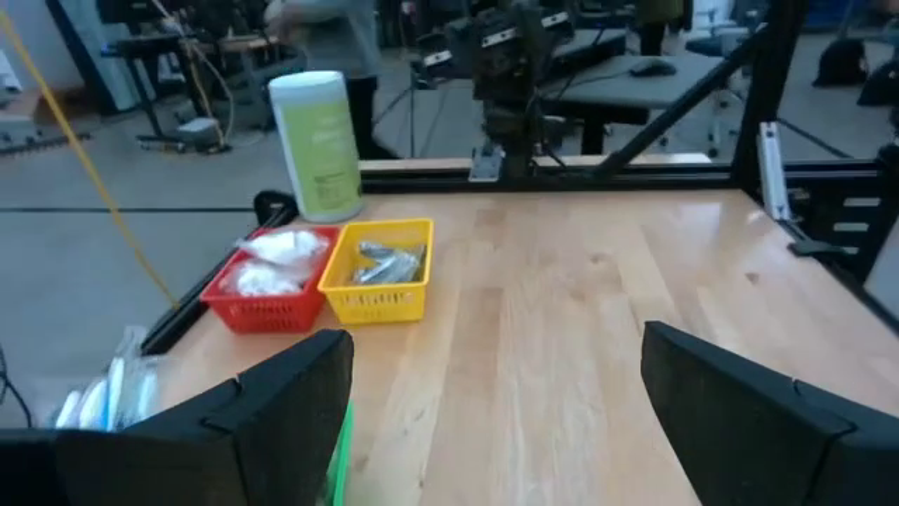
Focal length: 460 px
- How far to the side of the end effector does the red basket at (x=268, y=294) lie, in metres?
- 0.198 m left
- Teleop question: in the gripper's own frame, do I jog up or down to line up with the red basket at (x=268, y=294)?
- down
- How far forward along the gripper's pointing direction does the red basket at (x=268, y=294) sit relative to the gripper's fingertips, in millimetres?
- 323 mm
